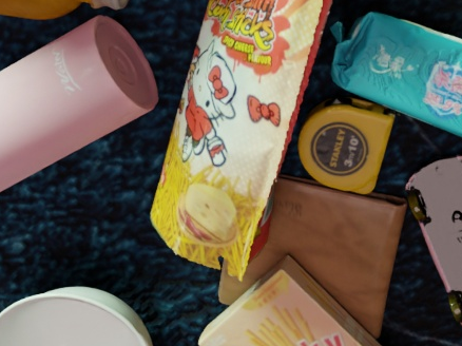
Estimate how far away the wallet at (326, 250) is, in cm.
64.2
